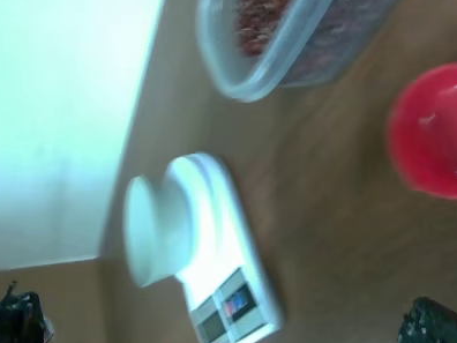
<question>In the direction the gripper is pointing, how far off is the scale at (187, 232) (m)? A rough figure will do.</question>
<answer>Approximately 0.25 metres.</answer>
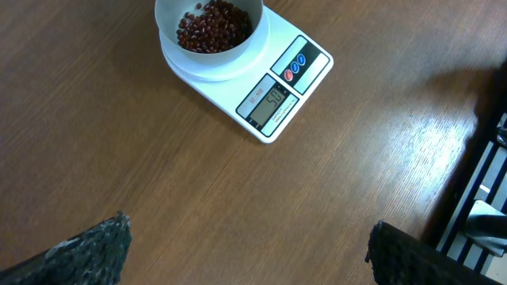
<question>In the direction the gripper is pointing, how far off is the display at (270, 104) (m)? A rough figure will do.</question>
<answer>Approximately 0.25 metres.</answer>
